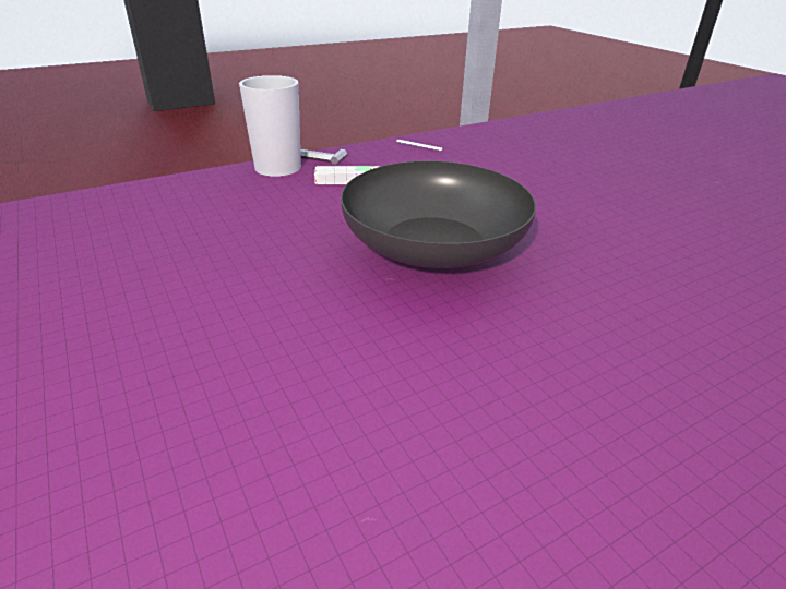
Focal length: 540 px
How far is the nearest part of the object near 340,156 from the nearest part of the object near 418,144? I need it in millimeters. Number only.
74
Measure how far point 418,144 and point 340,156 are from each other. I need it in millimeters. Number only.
101
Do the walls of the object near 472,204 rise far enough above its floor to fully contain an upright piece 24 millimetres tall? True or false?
True
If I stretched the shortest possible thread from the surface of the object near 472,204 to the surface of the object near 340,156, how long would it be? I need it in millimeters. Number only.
125
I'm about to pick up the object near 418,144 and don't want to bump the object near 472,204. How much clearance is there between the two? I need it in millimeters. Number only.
149
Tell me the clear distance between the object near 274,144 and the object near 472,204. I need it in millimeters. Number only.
123
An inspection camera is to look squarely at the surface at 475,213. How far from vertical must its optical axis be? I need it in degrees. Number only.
31
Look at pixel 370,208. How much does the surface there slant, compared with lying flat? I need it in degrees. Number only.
39
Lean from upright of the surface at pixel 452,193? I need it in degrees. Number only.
47
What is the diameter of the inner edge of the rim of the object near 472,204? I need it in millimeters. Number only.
144
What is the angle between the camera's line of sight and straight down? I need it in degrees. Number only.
55
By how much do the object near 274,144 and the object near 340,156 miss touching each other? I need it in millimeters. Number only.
6
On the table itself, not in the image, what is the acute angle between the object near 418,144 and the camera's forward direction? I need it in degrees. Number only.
62
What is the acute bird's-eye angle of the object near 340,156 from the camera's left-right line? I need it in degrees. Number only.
19
